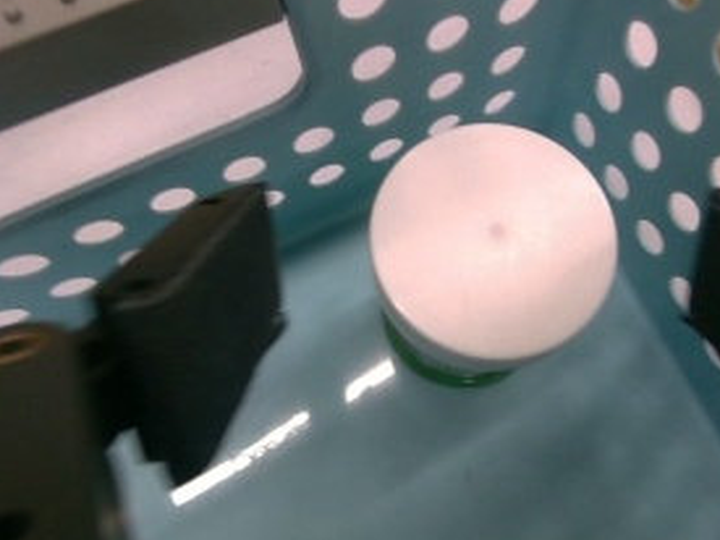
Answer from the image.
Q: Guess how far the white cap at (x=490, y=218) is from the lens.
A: 9.3cm.
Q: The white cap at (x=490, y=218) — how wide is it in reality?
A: 4.0cm.
